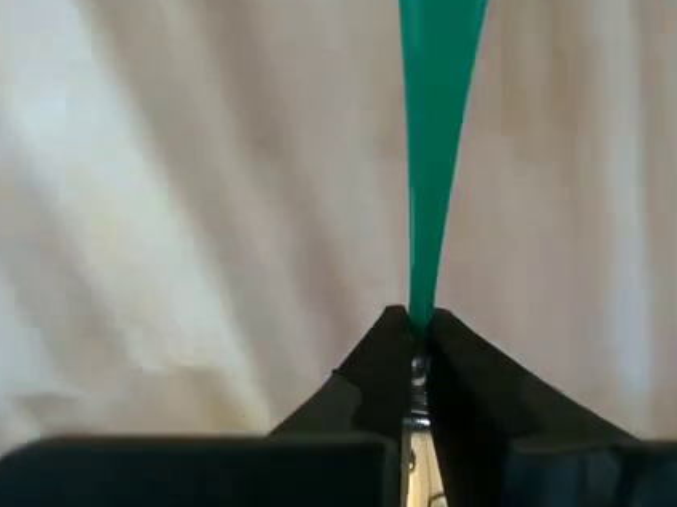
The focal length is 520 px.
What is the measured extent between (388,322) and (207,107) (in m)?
0.122

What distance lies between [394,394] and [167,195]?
15.9cm

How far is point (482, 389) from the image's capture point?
0.228 ft

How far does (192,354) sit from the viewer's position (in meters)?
0.240

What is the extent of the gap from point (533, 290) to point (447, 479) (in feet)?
0.408

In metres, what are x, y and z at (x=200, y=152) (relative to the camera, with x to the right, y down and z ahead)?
(-0.050, -0.037, 0.193)

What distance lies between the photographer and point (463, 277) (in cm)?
19.6

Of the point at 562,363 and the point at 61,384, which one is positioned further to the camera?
the point at 61,384

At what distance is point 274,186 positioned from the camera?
19.4cm

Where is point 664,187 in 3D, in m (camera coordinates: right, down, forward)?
(0.109, -0.022, 0.165)

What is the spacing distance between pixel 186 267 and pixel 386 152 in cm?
9.7

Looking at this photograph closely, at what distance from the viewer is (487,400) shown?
2.62 inches

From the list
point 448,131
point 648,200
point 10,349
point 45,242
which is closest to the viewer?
point 448,131

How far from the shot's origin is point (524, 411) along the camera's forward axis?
6.3 centimetres

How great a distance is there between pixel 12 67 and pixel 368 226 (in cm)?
14.0

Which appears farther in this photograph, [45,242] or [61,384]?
[61,384]

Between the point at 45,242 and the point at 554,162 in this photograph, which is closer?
the point at 554,162

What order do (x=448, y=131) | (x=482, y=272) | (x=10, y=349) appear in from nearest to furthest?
(x=448, y=131) < (x=482, y=272) < (x=10, y=349)

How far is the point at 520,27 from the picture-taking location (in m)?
0.153

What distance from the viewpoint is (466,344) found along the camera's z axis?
0.085 meters

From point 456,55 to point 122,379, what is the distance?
23.7cm

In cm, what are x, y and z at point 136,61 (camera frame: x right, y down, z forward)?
(-6.9, -6.6, 18.2)

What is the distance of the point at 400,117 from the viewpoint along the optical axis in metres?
0.173
